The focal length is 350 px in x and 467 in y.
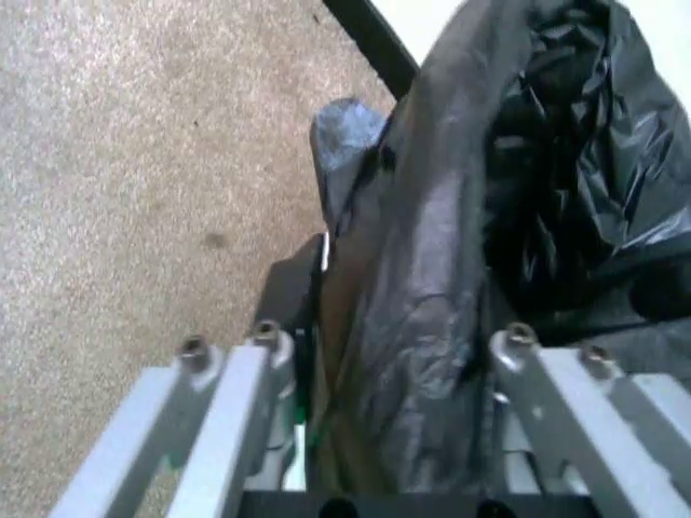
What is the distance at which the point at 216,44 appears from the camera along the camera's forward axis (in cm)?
37.9

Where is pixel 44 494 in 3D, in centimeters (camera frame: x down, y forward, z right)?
(11.3, 22.4, -19.3)

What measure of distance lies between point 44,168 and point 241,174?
0.16 metres

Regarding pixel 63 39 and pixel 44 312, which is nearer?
pixel 44 312

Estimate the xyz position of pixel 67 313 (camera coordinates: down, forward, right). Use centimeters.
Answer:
(2.9, 25.2, -20.2)

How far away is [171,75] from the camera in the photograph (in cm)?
34.4

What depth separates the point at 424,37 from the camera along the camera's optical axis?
0.46m

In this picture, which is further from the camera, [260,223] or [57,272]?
[260,223]

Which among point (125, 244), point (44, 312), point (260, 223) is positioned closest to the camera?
point (44, 312)

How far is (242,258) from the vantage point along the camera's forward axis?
1.107ft

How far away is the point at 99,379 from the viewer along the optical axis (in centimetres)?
25.3

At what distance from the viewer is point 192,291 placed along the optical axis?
11.93 inches

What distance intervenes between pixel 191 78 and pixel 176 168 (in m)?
0.08

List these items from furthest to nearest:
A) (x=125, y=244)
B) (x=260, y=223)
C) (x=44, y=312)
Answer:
(x=260, y=223)
(x=125, y=244)
(x=44, y=312)

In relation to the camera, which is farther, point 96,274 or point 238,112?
point 238,112

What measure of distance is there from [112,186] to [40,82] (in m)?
0.08

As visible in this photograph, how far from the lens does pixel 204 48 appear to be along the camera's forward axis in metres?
0.37

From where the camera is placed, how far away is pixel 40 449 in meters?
0.23

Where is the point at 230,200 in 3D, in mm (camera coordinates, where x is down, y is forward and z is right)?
(-45, 347, -113)

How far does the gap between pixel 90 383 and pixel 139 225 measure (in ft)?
0.33

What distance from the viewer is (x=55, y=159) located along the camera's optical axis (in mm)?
274

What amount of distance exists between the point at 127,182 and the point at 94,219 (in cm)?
3.6

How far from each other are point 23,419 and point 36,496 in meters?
0.04
